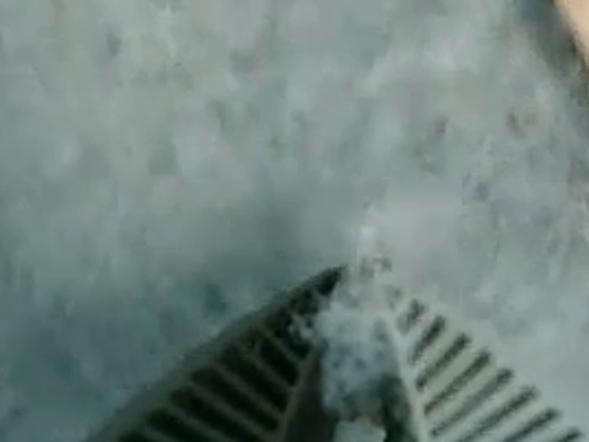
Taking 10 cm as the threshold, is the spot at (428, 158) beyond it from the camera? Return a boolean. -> true
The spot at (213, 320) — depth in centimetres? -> 16.1 cm
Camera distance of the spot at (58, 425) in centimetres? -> 16.8 cm
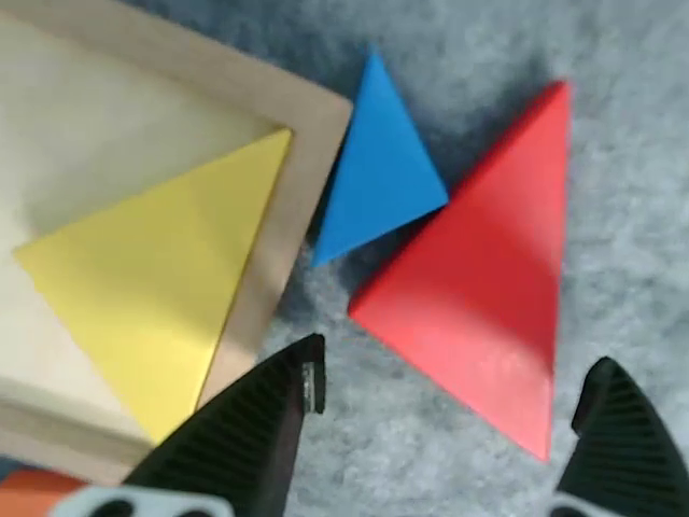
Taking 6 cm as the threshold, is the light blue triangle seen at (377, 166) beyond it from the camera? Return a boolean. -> true
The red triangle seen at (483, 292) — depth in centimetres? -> 11.0 cm
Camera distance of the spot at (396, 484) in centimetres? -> 14.5 cm
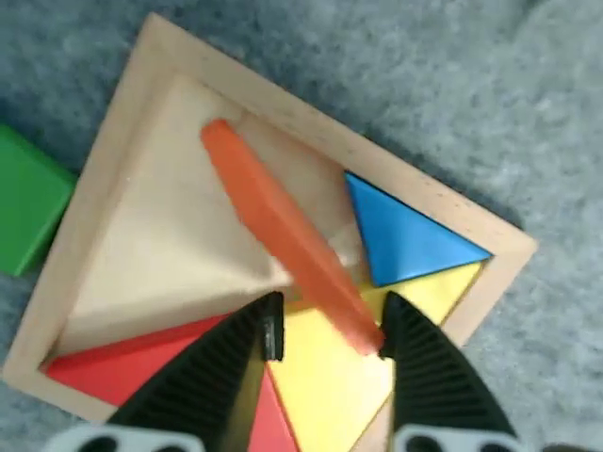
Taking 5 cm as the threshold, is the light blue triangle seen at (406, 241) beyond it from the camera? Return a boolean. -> true
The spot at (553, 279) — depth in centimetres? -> 13.2 cm
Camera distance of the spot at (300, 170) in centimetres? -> 12.0 cm
